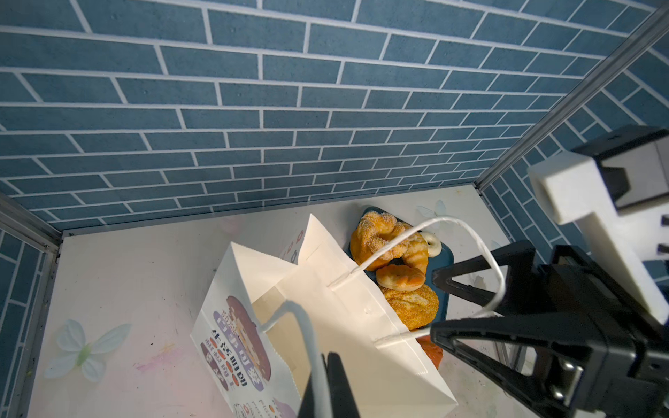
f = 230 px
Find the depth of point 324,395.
Close to 70 mm.
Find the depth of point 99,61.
Close to 295 mm.
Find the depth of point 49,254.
Close to 469 mm.
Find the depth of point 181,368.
Close to 426 mm.
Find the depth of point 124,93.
Close to 332 mm.
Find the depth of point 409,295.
Close to 486 mm.
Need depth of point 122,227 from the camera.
Close to 530 mm.
